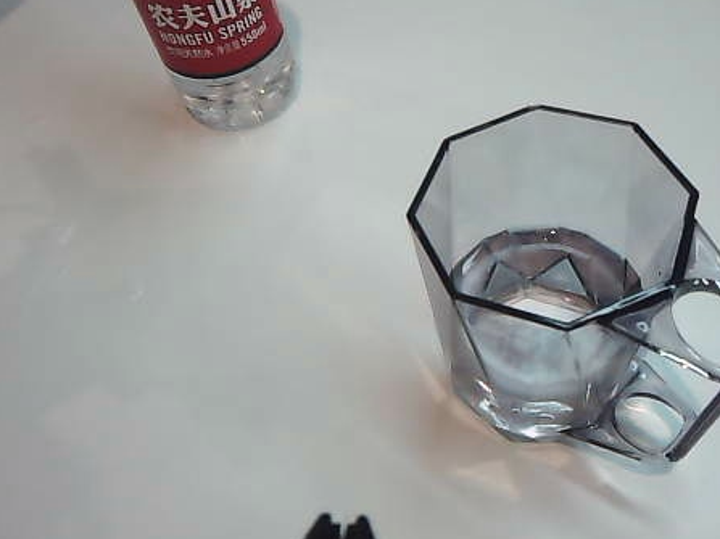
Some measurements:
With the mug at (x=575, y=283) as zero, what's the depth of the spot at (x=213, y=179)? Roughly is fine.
9 centimetres.
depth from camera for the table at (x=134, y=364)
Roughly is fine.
31 centimetres.
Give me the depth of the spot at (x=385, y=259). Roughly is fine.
32 centimetres.
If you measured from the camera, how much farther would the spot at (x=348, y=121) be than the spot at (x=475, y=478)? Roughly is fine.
11 centimetres.
